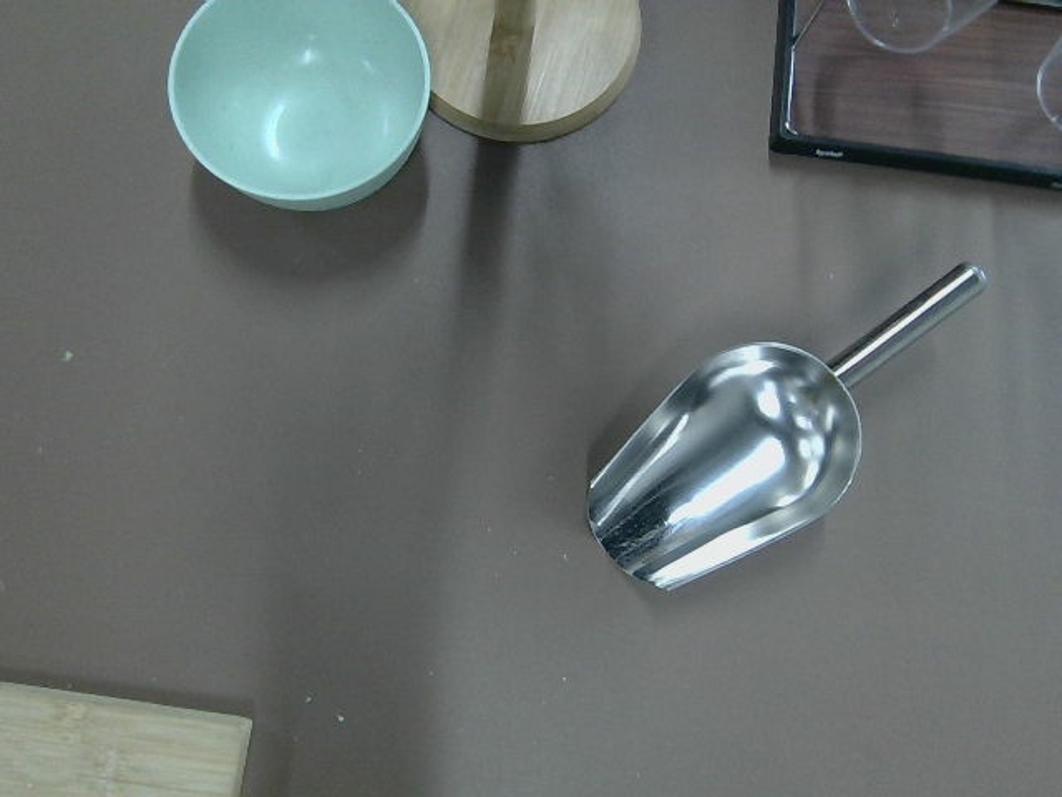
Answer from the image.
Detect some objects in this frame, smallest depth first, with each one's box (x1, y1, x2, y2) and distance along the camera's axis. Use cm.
wooden cutting board: [0, 682, 251, 797], 37.6 cm
metal scoop: [587, 264, 986, 589], 40.9 cm
light green bowl: [168, 0, 430, 211], 44.6 cm
round wooden stand: [402, 0, 641, 143], 45.6 cm

